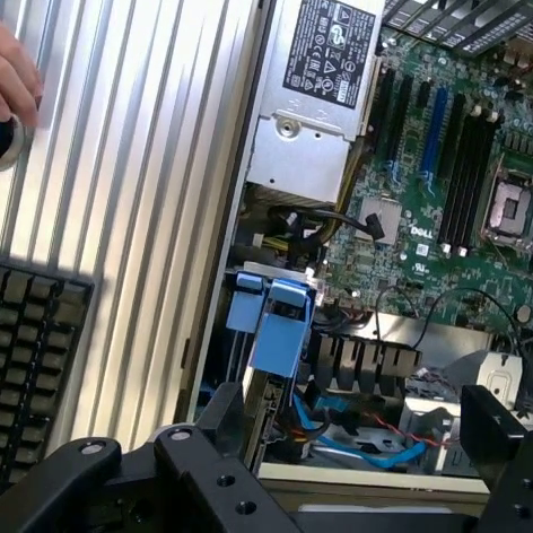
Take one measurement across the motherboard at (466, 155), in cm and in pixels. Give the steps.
Real size ≈ 27.2 cm
Edges: (436, 297), (488, 55)
Size in pixels = √((488 - 436)² + (297 - 55)²) = 248 px
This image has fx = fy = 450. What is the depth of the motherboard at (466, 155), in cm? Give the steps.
Depth = focal length · real size / size in pixels = 450 · 27.2 / 248 = 49.4 cm
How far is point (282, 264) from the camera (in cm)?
41.7
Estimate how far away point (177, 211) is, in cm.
44.3
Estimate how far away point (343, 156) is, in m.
0.302
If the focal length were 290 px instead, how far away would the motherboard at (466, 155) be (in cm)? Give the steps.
Depth = focal length · real size / size in pixels = 290 · 27.2 / 248 = 31.8 cm
